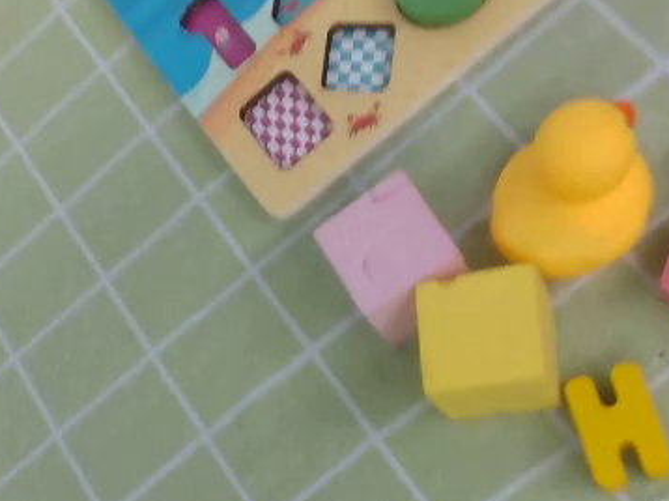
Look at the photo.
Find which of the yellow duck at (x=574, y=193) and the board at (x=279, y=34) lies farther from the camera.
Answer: board
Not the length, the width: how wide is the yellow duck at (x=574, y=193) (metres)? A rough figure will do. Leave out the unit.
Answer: 0.05
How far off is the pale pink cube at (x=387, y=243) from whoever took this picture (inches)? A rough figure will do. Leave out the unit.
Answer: 14
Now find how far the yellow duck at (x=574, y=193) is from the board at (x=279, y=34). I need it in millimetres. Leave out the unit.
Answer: 156
